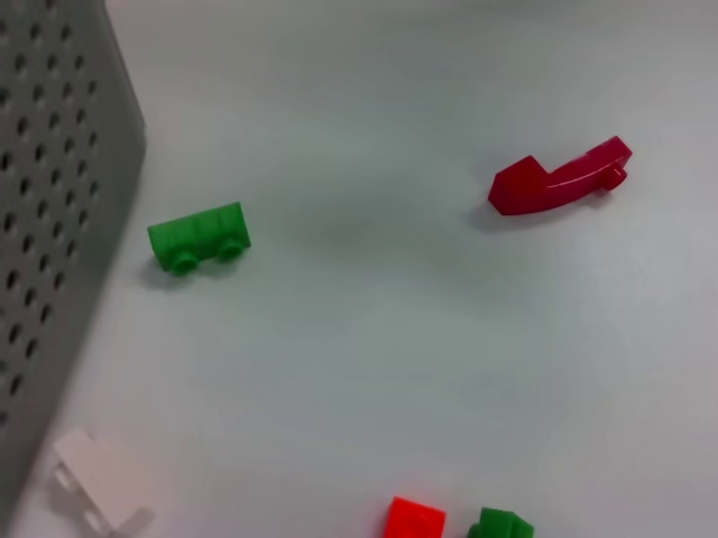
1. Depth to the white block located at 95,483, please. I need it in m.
0.191 meters
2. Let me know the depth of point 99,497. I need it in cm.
19.0 centimeters
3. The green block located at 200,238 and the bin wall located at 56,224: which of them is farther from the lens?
the green block
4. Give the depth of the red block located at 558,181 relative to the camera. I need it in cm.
23.6 centimeters
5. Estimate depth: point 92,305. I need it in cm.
21.5 centimeters
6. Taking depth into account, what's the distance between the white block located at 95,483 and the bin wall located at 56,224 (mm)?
72 millimeters
